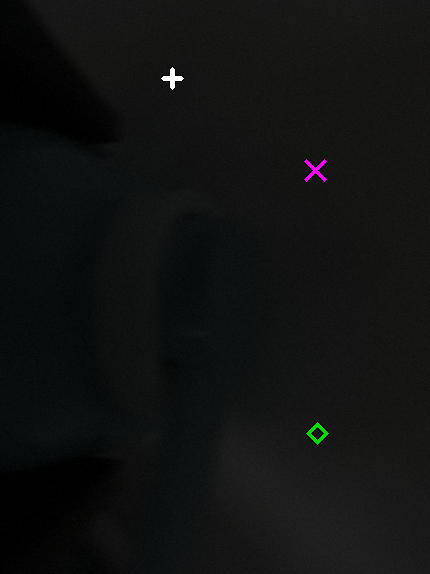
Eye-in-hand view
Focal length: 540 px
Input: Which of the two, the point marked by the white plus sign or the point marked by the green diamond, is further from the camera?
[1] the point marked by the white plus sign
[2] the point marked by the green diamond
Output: 1
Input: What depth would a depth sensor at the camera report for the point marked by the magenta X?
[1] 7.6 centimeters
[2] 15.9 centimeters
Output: 2
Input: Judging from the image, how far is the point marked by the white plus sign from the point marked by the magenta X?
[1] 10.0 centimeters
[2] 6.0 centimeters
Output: 2
